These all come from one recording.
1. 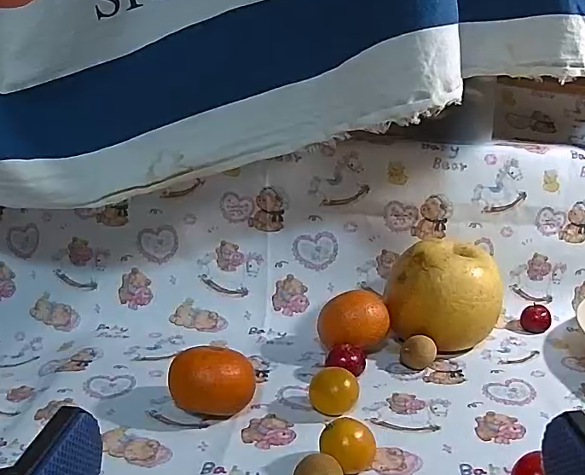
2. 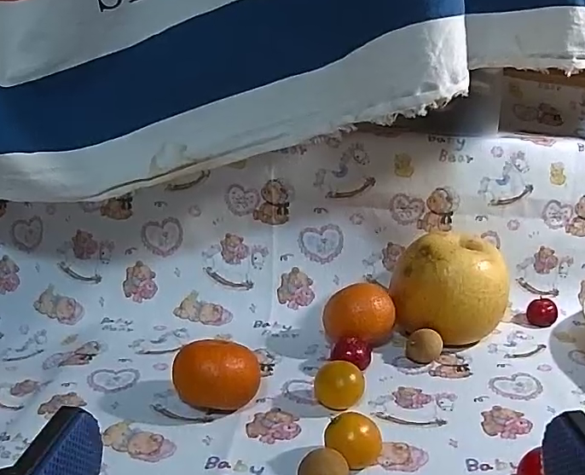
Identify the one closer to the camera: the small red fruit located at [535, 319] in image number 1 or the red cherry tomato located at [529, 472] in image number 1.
The red cherry tomato
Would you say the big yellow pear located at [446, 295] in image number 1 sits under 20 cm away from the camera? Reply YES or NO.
NO
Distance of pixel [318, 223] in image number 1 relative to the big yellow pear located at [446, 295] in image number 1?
12.6 cm
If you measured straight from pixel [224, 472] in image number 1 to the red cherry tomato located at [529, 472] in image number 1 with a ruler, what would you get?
15.0 cm
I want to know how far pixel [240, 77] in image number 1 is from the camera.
34.4 cm
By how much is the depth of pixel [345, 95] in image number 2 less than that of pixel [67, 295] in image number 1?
10.6 cm
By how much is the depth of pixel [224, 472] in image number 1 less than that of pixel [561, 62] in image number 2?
7.9 cm
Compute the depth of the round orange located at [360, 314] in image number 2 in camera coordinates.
34.4 cm
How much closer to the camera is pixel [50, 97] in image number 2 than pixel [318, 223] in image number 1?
7.2 cm
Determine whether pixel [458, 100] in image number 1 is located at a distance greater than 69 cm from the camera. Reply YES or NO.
NO
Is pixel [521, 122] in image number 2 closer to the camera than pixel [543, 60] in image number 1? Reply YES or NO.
NO
